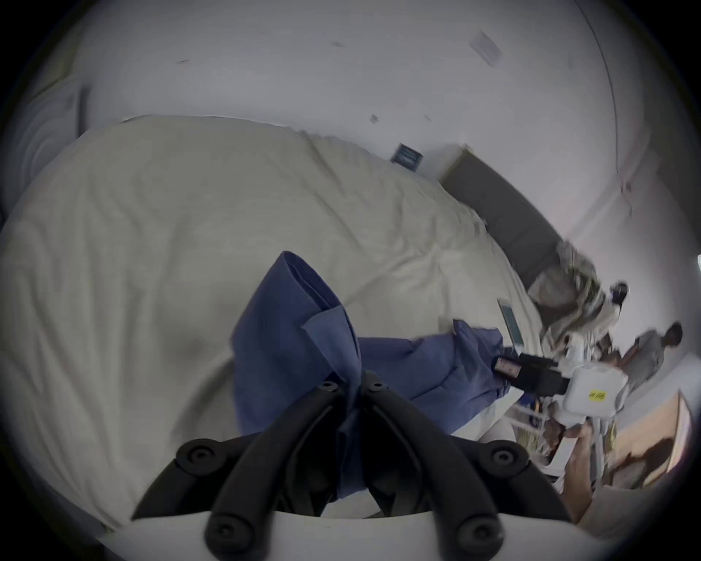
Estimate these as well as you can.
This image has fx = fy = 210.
the spot at (528, 309) z distance from camera (centimeters) = 60.3
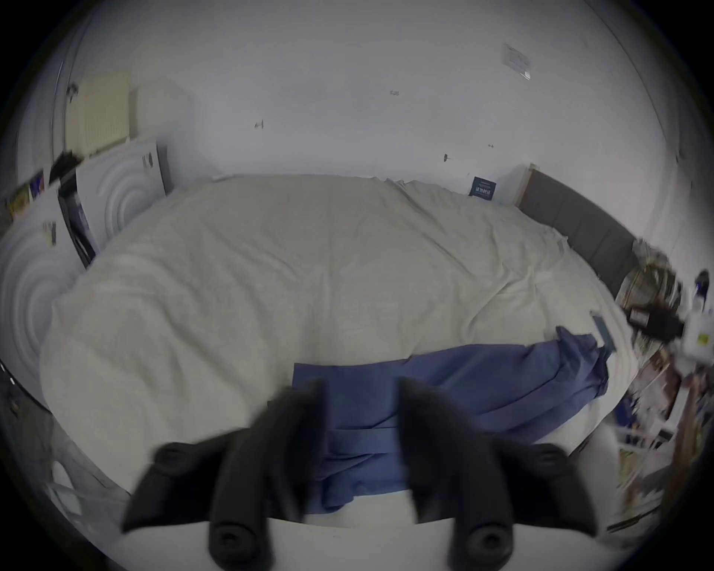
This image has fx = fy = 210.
the spot at (389, 213) z distance from camera (centimeters) = 61.4
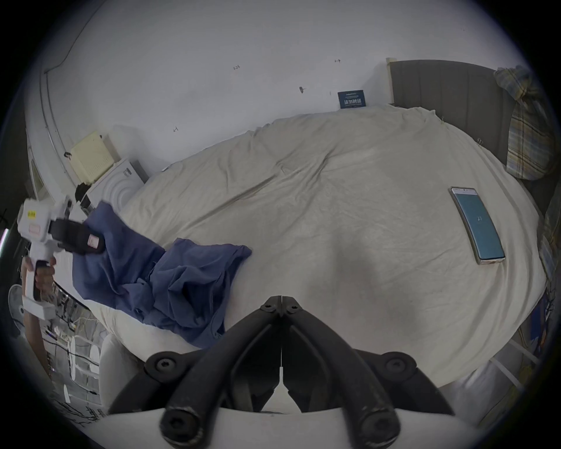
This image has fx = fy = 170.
the spot at (393, 218) z distance from camera (centimeters) = 21.8
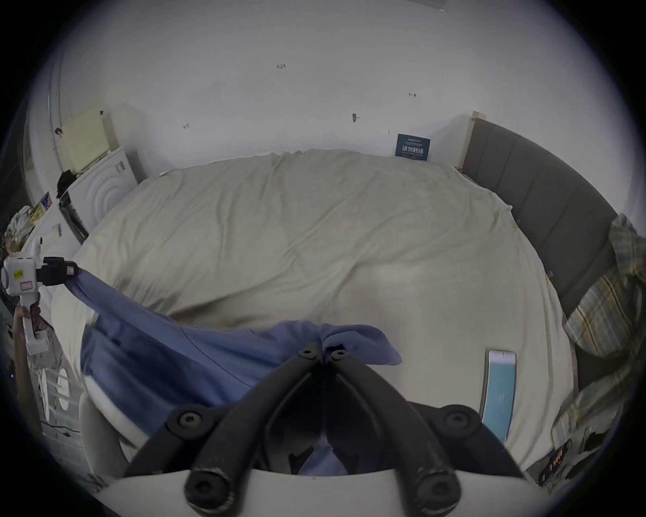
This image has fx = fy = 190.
the spot at (188, 183) z distance from camera (centimeters) = 66.9
